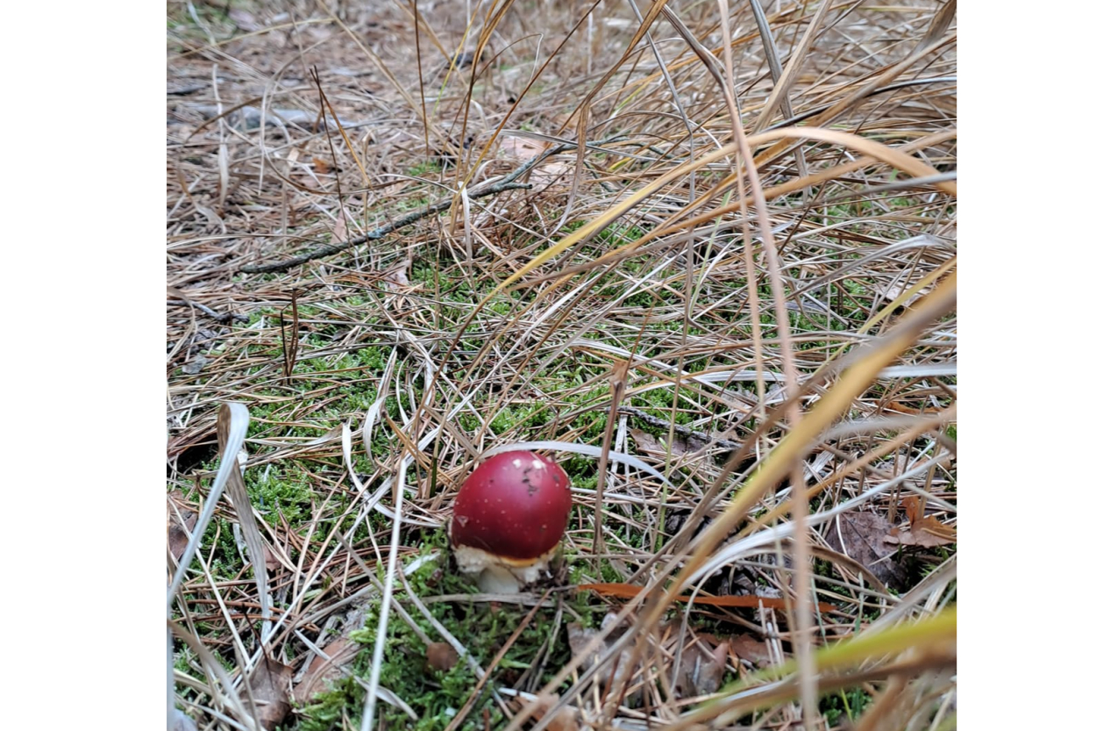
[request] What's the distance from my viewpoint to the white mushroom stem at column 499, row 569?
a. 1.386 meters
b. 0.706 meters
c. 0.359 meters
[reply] c. 0.359 meters
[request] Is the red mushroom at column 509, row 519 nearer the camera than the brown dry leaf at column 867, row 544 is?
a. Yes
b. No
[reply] a. Yes
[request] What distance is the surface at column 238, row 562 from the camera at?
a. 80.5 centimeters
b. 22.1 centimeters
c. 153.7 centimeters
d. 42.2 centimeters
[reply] d. 42.2 centimeters
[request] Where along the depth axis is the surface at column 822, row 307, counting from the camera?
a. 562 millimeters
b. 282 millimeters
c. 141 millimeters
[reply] a. 562 millimeters
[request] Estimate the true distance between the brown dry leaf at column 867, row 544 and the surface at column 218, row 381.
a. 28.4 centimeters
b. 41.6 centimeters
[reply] b. 41.6 centimeters
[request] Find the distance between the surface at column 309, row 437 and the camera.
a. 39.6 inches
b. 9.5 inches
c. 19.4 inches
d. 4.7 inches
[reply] c. 19.4 inches
